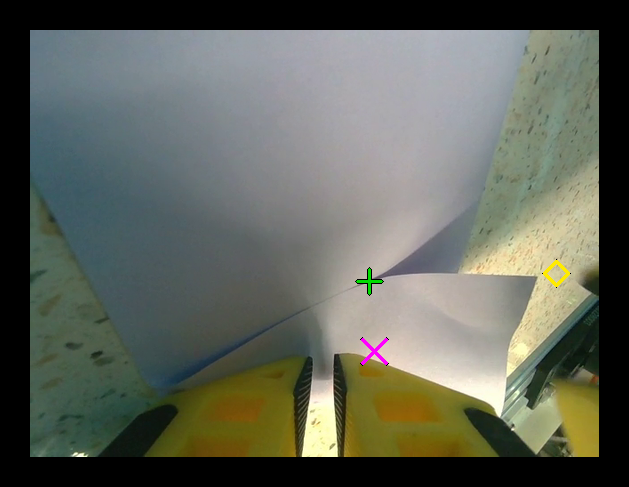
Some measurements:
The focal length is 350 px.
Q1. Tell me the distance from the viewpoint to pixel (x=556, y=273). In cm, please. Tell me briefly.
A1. The z-distance from the camera to pixel (x=556, y=273) is 20.8 cm.

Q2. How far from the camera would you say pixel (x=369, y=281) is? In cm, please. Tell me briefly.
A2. The estimated depth of pixel (x=369, y=281) from the camera is 9.3 cm.

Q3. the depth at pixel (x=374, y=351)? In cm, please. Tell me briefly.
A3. The depth of pixel (x=374, y=351) is 10.4 cm.

